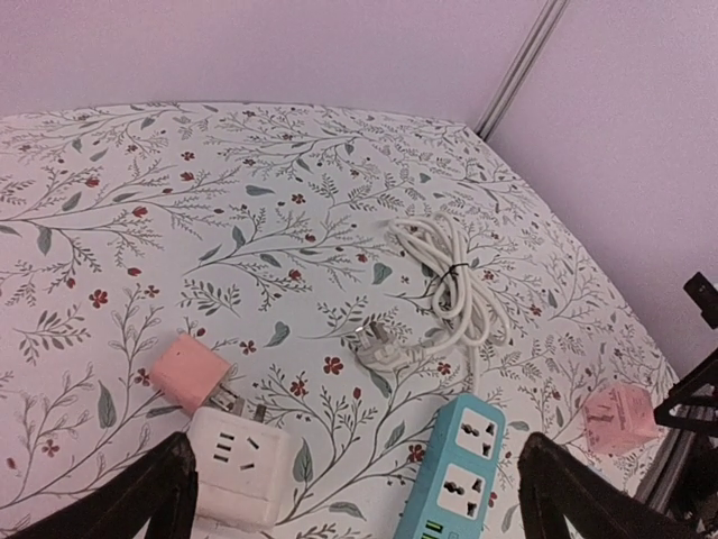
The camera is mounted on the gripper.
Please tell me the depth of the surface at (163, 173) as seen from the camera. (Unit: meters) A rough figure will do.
The camera is 0.37 meters from the surface at (163, 173).
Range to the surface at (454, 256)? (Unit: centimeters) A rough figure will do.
About 39 centimeters from the camera.
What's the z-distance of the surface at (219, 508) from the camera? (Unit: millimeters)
It's 154 millimeters away.
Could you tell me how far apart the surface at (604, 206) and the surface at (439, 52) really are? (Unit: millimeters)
It comes to 420 millimeters.
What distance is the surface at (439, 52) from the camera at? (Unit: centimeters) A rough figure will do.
Depth: 61 centimeters.
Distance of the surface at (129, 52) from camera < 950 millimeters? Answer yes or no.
yes
